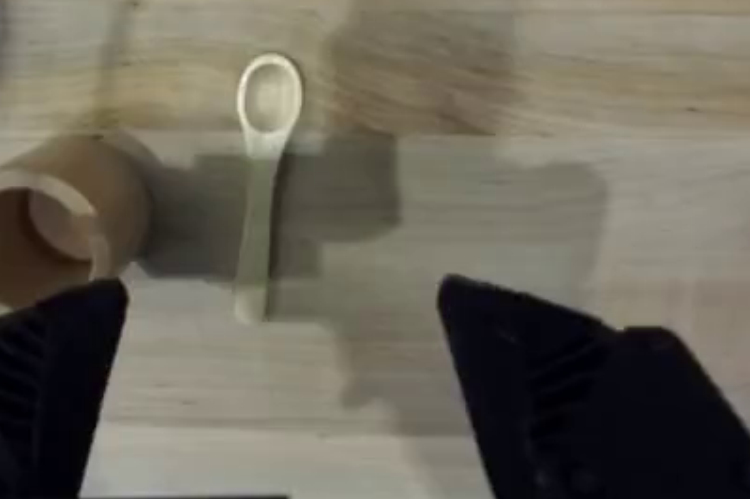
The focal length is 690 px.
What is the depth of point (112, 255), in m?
0.232
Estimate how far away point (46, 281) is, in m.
0.260
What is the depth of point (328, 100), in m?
0.266
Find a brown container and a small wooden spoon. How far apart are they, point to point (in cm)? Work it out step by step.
Brown container: pixel (46, 226), depth ≈ 27.2 cm
Small wooden spoon: pixel (272, 83), depth ≈ 26.2 cm
Difference across the image ≈ 10.4 cm
Depth difference = 27.2 − 26.2 = 1.0 cm
Total distance = √(difference across the image² + depth difference²) = √(10.4² + 1.0²) = 10.4 cm
